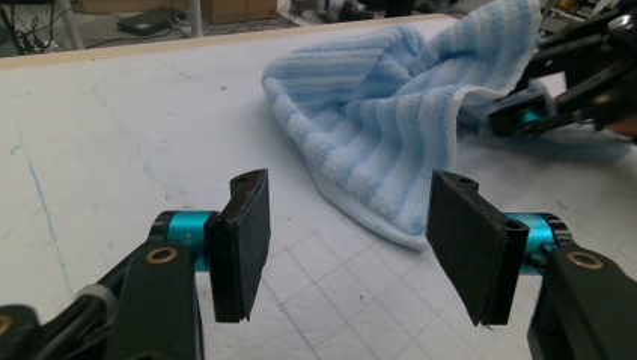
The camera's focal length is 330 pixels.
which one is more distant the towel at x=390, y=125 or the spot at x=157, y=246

towel at x=390, y=125

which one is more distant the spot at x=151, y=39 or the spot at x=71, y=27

spot at x=151, y=39

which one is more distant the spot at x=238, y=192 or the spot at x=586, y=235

spot at x=586, y=235

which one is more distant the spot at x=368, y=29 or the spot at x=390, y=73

spot at x=368, y=29

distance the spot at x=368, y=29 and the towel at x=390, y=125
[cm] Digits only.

31.1

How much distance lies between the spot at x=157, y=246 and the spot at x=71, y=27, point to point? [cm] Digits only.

180.7

